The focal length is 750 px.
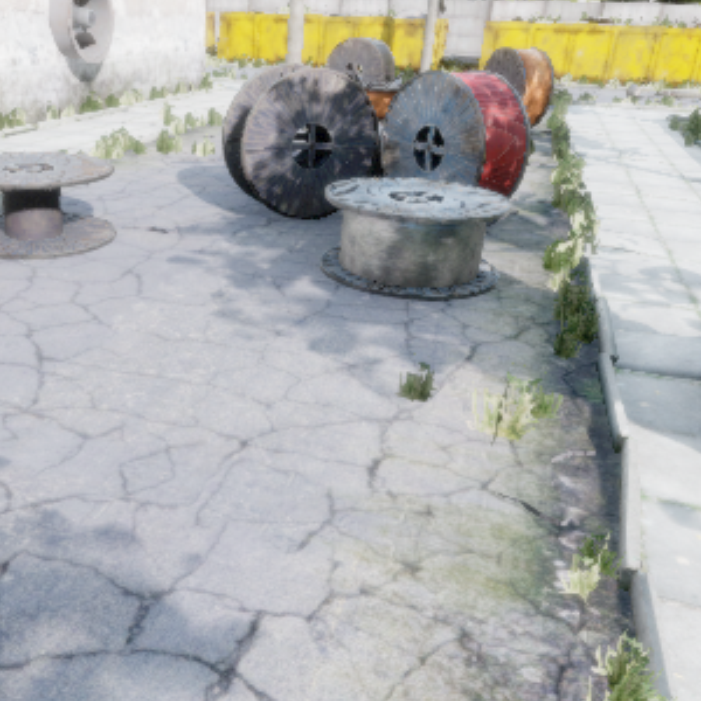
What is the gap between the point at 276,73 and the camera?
10659mm

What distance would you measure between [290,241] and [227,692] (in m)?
7.17

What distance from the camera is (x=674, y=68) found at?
121 feet

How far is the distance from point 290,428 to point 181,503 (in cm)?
118

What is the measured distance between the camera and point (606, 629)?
3994 millimetres

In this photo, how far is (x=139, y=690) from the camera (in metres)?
3.24

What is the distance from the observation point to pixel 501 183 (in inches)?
422

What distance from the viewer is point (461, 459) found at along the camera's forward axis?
5.32m

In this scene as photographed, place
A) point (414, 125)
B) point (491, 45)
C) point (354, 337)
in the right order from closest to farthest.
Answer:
point (354, 337)
point (414, 125)
point (491, 45)

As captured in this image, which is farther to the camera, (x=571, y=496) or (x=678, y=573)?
(x=571, y=496)

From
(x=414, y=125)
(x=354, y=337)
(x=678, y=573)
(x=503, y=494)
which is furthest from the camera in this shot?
(x=414, y=125)

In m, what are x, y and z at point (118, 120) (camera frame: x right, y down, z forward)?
(-6.20, -6.10, 19.00)

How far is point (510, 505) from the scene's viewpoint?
4.88 meters

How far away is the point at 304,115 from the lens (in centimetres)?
1024

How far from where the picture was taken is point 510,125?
34.2 feet

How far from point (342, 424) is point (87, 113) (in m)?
16.5

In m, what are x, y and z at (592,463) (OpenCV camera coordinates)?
(1.61, 0.77, 5.46)

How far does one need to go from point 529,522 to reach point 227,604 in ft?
6.41

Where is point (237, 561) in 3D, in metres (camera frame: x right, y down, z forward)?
(-0.64, 1.16, 4.08)

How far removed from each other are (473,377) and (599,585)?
8.18 ft

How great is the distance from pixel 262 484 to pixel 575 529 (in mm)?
1900

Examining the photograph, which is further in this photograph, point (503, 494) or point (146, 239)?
point (146, 239)
